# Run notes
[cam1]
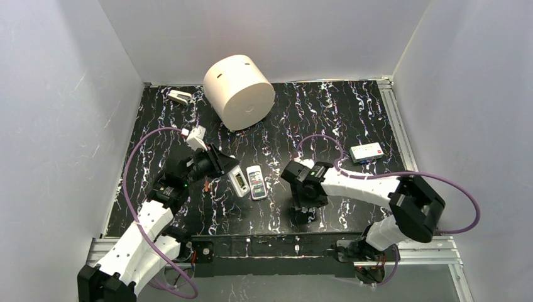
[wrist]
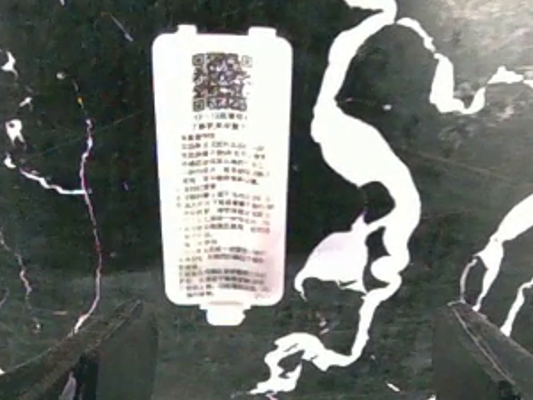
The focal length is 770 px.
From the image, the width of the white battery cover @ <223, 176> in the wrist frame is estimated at 0.025 m.
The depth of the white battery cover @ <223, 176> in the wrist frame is 0.150 m.
